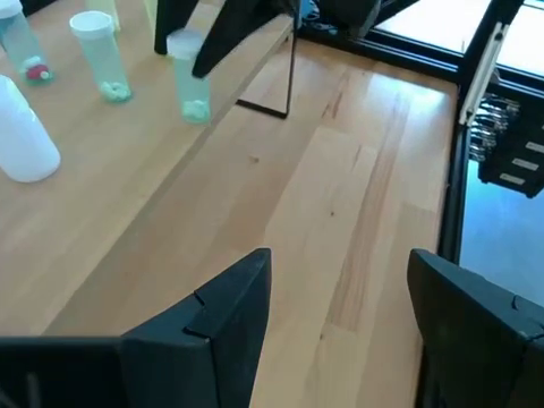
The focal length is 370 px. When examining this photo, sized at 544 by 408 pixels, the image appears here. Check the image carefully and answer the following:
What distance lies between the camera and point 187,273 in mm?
377

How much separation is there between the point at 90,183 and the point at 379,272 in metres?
0.28

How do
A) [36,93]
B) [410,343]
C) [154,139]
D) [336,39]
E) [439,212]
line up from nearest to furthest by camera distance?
[154,139]
[36,93]
[410,343]
[439,212]
[336,39]

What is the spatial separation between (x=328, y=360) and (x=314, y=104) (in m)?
0.36

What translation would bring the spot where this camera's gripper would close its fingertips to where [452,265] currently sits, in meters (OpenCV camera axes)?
(0.026, -0.004, -0.019)

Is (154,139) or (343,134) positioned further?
(343,134)

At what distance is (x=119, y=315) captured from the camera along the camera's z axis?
349 mm

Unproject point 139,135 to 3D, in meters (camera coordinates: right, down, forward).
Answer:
(-0.099, -0.052, 0.286)

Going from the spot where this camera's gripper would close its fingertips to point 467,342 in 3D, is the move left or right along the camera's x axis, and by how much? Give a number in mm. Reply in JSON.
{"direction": "right", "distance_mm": 19}

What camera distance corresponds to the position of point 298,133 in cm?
50.9

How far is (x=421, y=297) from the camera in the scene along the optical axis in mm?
91

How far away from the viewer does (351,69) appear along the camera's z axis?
60.8 centimetres

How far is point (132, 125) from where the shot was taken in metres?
0.29

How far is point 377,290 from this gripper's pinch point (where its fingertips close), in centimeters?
28.9

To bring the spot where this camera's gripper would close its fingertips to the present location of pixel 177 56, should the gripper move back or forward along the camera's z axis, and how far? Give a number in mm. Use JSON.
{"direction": "forward", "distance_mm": 135}

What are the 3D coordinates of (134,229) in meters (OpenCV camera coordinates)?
(-0.088, 0.016, 0.244)

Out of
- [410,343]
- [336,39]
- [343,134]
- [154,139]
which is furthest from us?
[336,39]

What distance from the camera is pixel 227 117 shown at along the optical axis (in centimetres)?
52.0

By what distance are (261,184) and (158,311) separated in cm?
18.4

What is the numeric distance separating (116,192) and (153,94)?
0.10 m

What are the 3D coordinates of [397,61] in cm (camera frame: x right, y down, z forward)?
(21.7, -24.6, 61.8)

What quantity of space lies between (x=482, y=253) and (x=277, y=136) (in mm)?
1195

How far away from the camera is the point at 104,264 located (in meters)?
0.23

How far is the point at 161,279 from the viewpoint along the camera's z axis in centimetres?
37.3

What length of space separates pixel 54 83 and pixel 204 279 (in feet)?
0.70

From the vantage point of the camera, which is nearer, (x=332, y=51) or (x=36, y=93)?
(x=36, y=93)

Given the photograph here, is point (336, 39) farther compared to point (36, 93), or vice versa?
point (336, 39)
